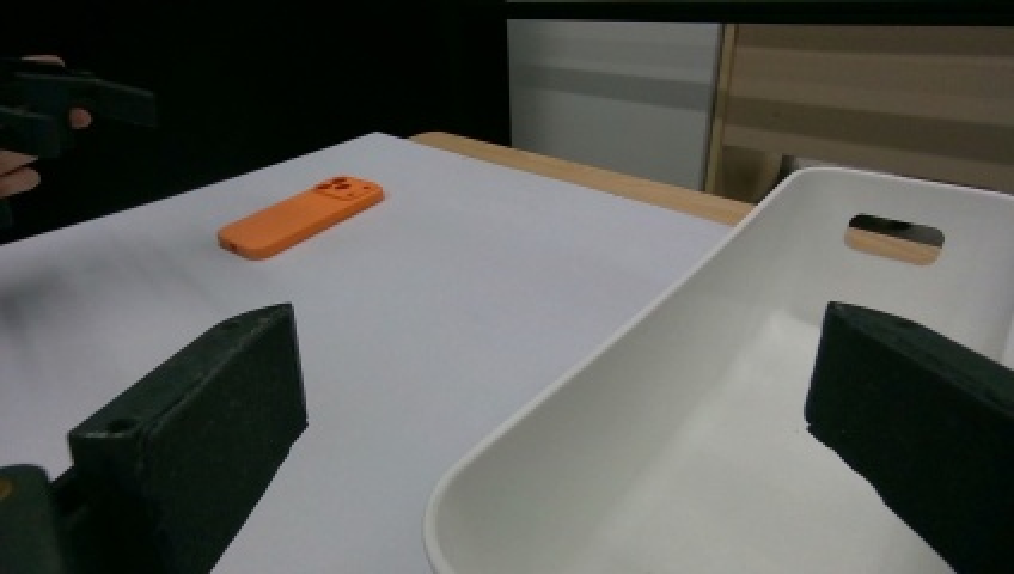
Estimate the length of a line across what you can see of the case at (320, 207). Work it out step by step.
Actual size ≈ 15.6 cm
Edges: (227, 250), (375, 183)
Apparent size = √((375 − 227)² + (250 − 183)²) = 162 px
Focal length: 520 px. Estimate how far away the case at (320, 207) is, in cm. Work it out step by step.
Distance from the camera = focal length × actual size / apparent size = 520 × 15.6 / 162 = 50.1 cm
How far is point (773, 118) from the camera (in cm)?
133.3
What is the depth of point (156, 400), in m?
0.060
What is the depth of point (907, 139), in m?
1.157
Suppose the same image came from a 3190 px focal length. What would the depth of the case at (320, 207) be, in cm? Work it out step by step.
Distance from the camera = focal length × actual size / apparent size = 3190 × 15.6 / 162 = 307.2 cm
